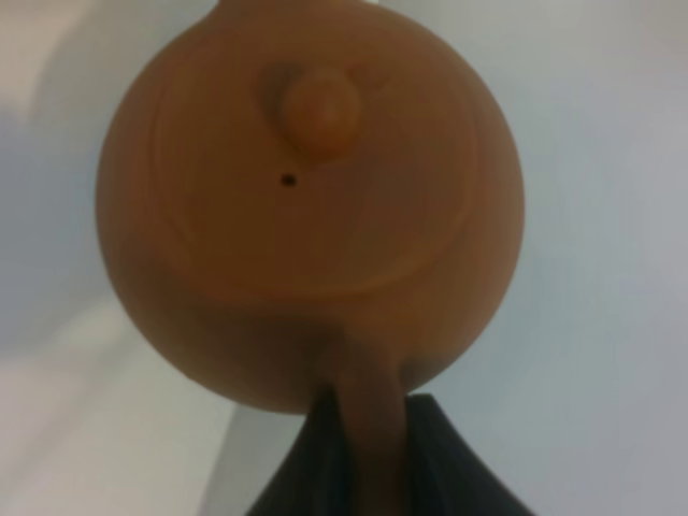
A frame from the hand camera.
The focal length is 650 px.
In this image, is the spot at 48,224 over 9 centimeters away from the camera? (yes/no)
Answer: yes
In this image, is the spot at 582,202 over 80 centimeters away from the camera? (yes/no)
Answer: no
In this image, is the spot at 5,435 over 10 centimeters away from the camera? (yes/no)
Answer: yes
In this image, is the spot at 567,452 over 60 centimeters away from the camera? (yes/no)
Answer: no
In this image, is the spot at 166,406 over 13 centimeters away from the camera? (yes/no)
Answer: yes
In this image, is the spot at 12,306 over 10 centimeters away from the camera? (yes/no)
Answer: yes
